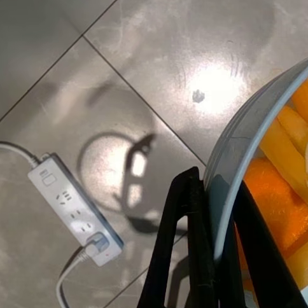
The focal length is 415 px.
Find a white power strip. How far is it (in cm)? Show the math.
Position in the image: (74, 208)
Edges: (40, 163), (113, 258)
Size in the image = √((113 - 40)² + (258 - 163)²) = 120 px
Real size ≈ 20.9 cm
Depth = focal length × real size / size in the image = 415 × 20.9 / 120 = 72.3 cm
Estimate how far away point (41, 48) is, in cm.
48.7
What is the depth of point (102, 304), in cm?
80.7
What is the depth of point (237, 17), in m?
0.68
